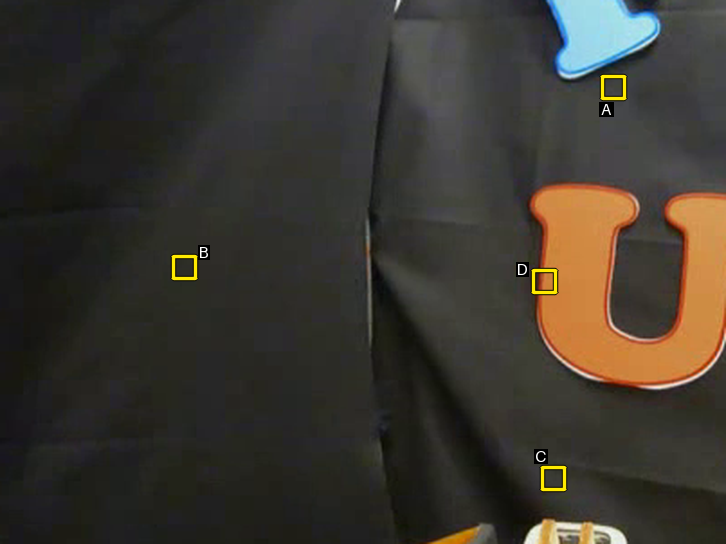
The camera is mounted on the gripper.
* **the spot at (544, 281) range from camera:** 75.4 cm
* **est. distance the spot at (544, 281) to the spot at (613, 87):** 32.5 cm
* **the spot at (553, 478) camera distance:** 72.0 cm
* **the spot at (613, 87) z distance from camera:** 70.3 cm
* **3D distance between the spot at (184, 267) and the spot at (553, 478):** 58.8 cm
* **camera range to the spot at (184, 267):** 73.6 cm
